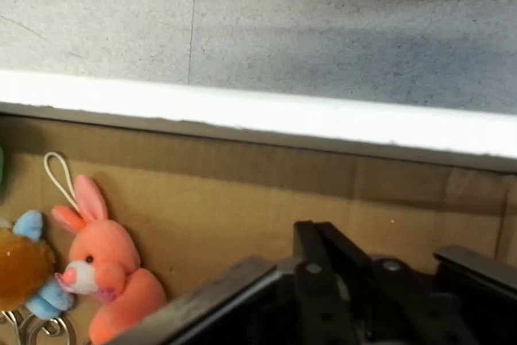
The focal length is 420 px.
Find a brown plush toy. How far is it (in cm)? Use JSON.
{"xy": [8, 259], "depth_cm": 22.1}
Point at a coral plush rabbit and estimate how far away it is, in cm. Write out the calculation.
Position in the image: (105, 273)
Opposite edges: (59, 280), (129, 235)
Size in the image = √((129 − 59)² + (280 − 235)²) = 83 px
Physical size ≈ 3.9 cm
Distance from the camera = focal length × physical size ÷ size in the image = 420 × 3.9 ÷ 83 = 19.7 cm
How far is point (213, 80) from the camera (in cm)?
70.8
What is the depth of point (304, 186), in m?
0.20
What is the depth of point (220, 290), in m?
0.11
